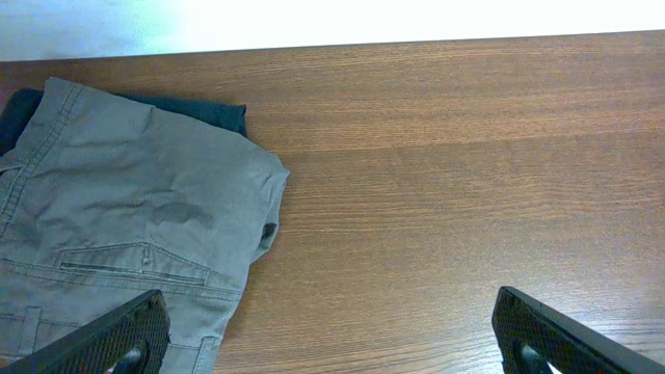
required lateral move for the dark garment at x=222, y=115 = left
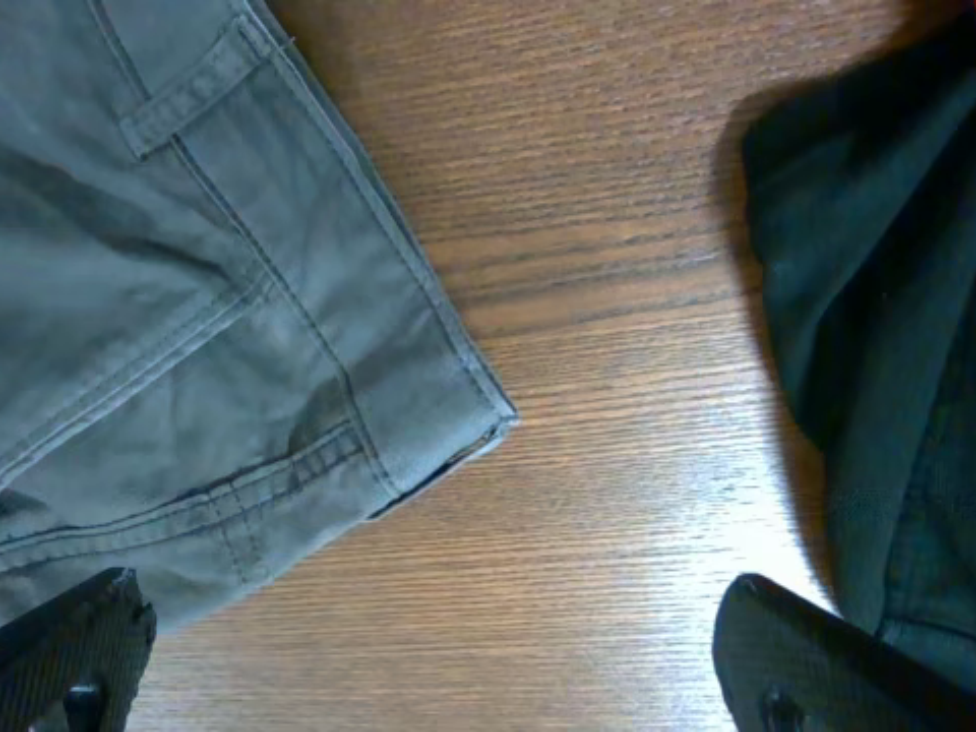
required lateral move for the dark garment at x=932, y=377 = right
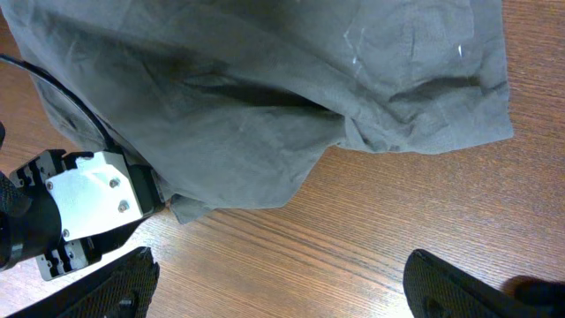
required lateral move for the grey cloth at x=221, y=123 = left
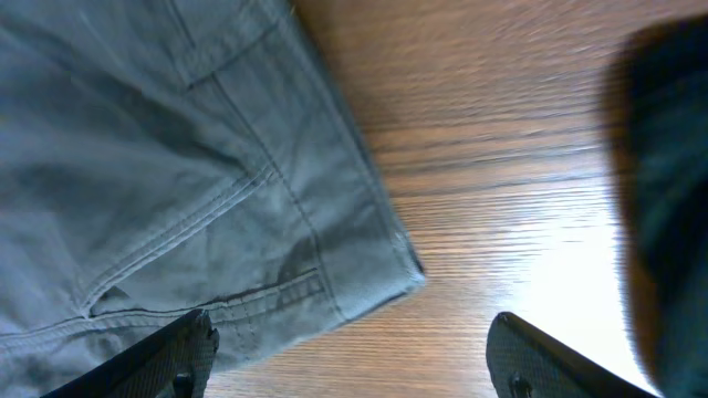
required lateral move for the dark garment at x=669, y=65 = right
